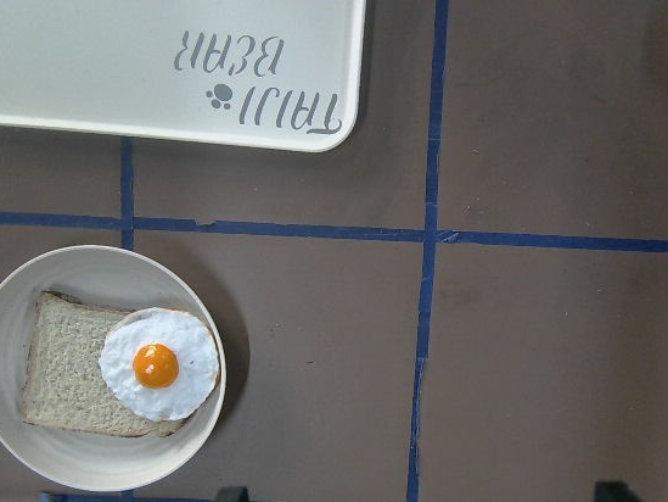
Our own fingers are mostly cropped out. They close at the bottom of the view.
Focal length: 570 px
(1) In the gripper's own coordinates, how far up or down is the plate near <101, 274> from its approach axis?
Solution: up 1.5 inches
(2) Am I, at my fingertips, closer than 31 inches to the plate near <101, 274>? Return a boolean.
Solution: true
